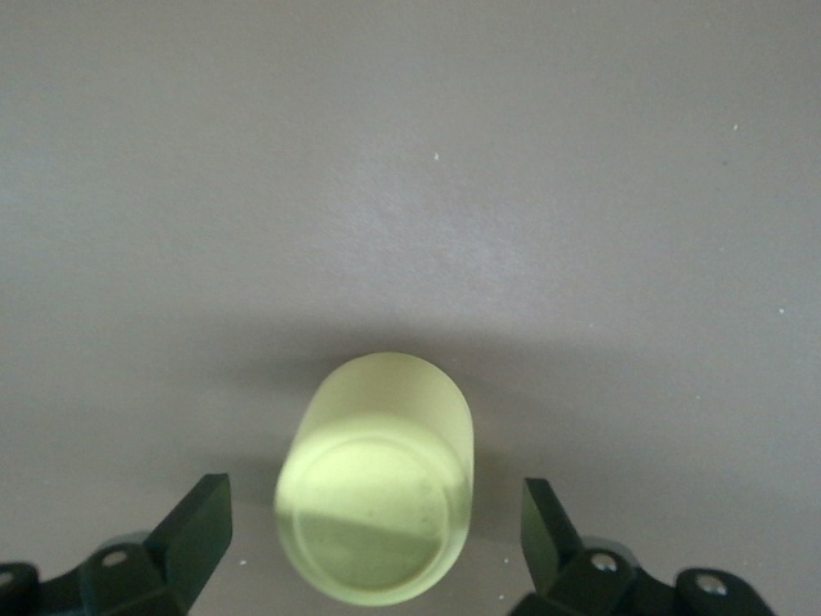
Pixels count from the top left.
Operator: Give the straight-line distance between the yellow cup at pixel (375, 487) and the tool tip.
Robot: 2.9 centimeters
